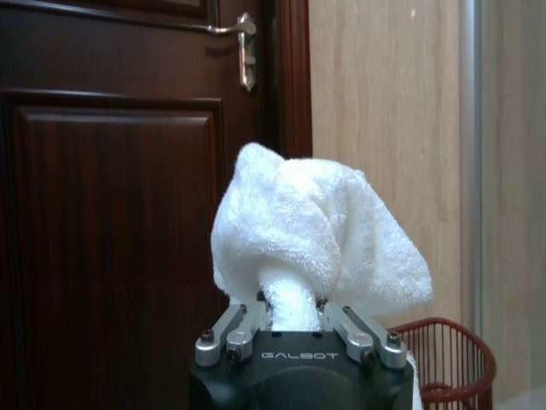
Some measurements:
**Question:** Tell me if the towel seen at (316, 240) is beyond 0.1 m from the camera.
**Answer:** Yes.

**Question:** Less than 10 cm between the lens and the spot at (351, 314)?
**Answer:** No.

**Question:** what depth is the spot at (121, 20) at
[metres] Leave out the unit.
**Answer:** 0.647

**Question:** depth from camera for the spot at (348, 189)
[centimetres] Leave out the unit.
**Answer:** 21.7

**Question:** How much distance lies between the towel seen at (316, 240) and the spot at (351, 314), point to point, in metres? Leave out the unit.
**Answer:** 0.043

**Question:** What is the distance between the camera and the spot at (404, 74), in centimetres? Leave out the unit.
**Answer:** 77.5

